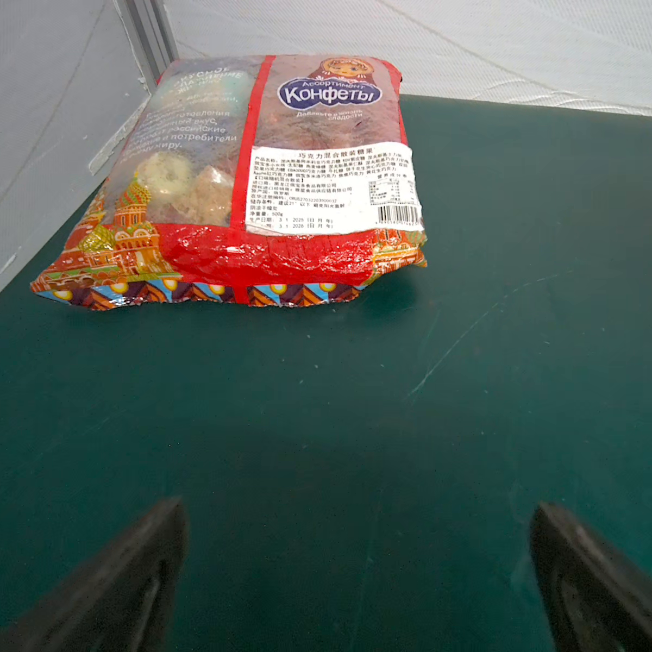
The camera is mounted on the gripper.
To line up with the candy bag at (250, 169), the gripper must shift left.
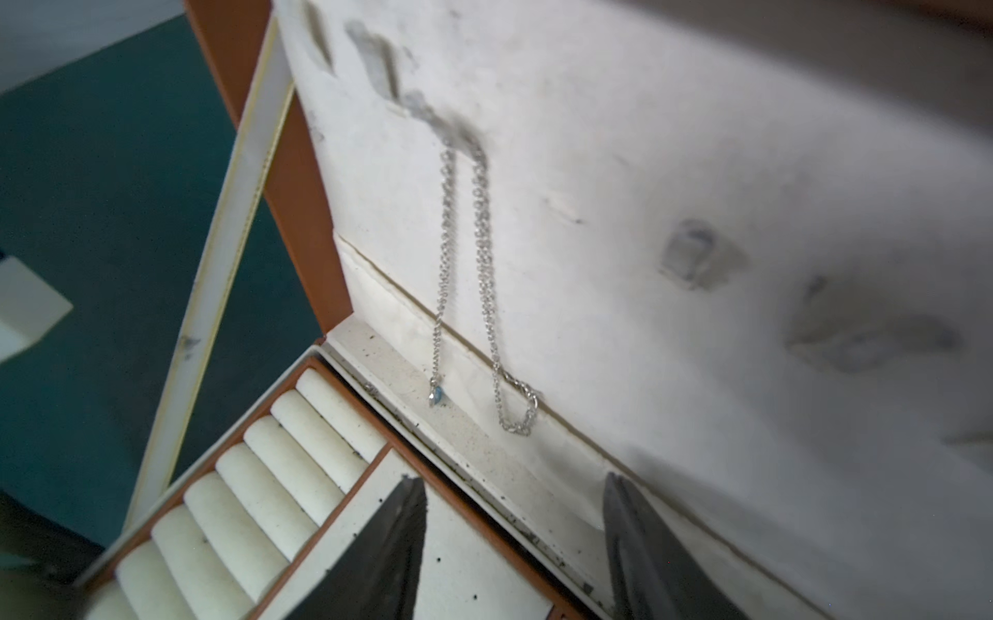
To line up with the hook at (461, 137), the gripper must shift left.
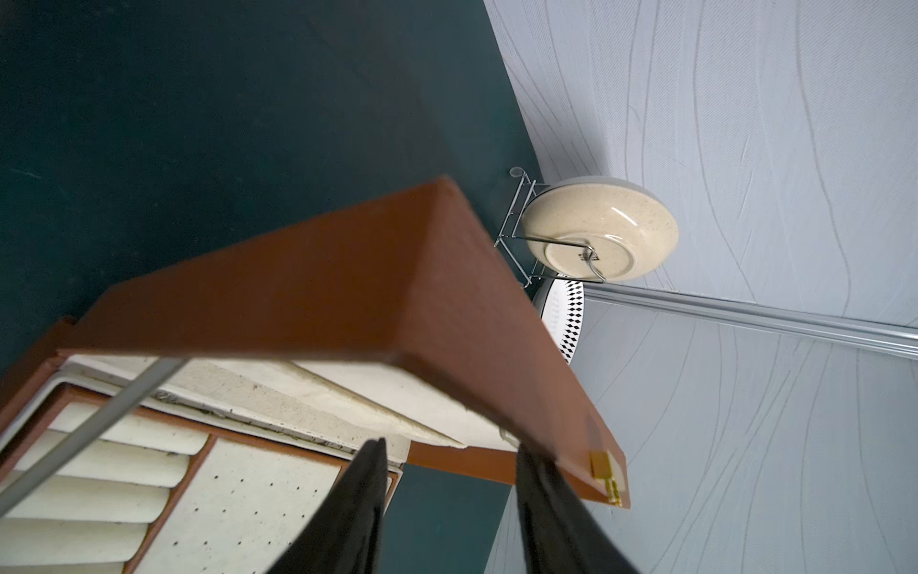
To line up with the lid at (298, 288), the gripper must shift left.
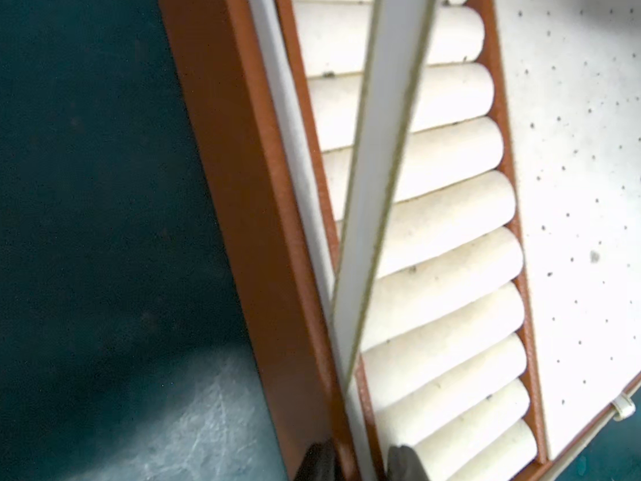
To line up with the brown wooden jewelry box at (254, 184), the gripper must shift left.
